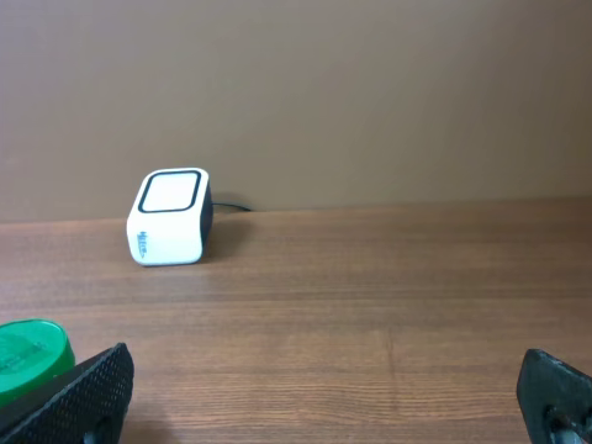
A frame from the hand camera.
Prompt: Please tell me the depth of the point at <117, 244> as seen from the camera.
Response: 580 mm.

Prompt: For this image, is the camera closer to the point at <74, 396> or not, when compared with the point at <36, 127>? Yes or no?
Response: Yes.

Prompt: Tell me: the point at <109, 274> or the point at <532, 390>, which is nearer the camera?
Response: The point at <532, 390>.

Prompt: what is distance between the point at <532, 390> and the point at <117, 244>
Response: 580 mm.

